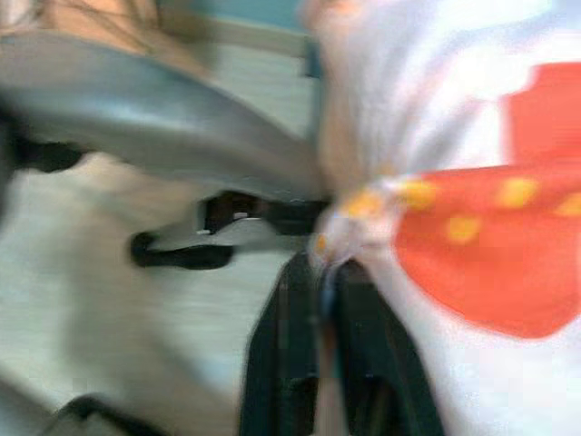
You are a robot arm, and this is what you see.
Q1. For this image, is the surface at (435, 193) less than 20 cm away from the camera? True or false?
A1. True

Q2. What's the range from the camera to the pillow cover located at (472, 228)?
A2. Around 9.3 cm.

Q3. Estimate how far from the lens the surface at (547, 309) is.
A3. It's roughly 9.2 cm from the lens.

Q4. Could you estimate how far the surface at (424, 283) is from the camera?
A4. 9.0 cm.

